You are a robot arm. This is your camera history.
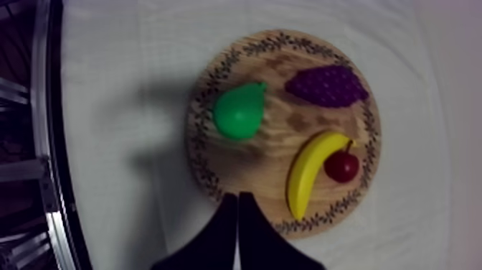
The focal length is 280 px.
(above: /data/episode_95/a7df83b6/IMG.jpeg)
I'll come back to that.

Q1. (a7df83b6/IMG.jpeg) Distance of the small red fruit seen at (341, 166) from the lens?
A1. 37.4 cm

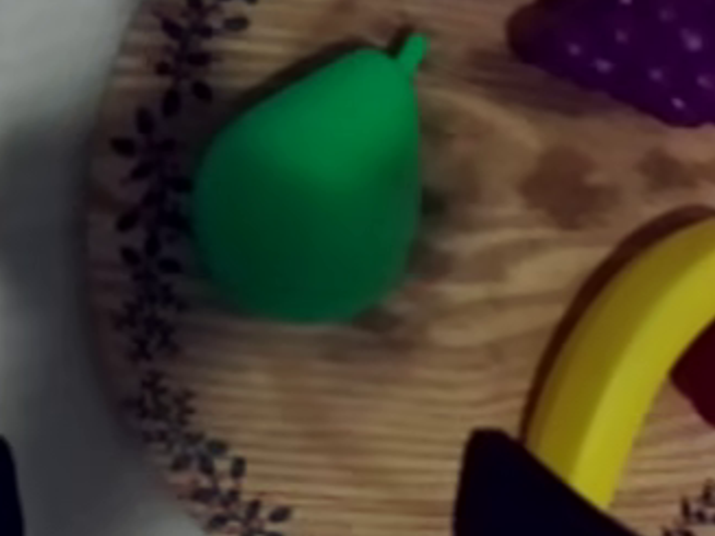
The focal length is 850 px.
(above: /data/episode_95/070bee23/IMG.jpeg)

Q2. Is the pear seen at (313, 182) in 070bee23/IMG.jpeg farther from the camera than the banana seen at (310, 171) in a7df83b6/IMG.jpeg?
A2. no

